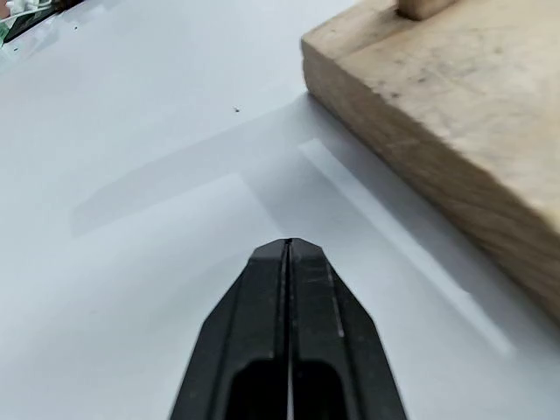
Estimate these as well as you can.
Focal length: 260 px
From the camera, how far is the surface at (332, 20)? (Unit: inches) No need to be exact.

5 inches

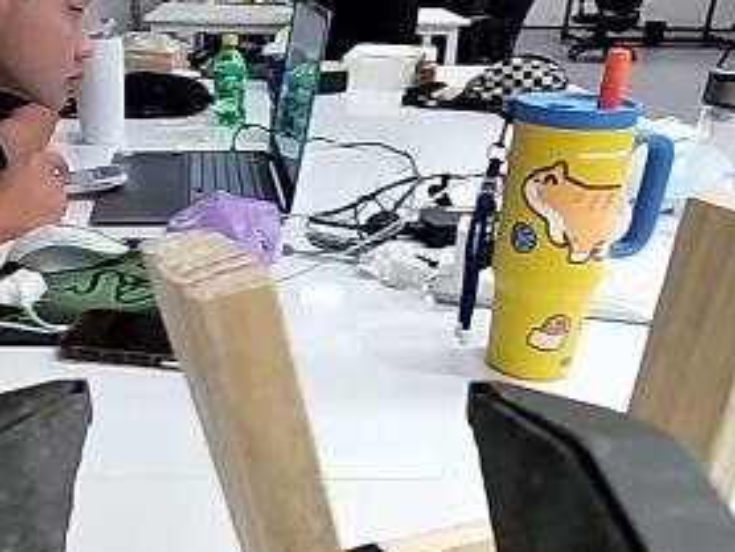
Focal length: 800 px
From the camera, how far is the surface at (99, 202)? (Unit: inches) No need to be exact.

39 inches

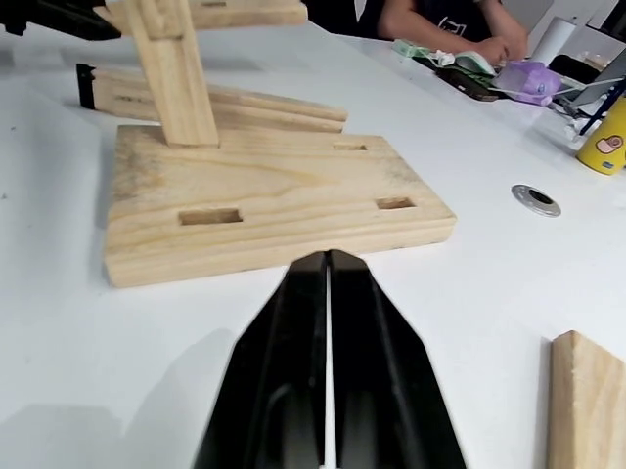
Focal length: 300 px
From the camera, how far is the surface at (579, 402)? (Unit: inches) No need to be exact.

6 inches

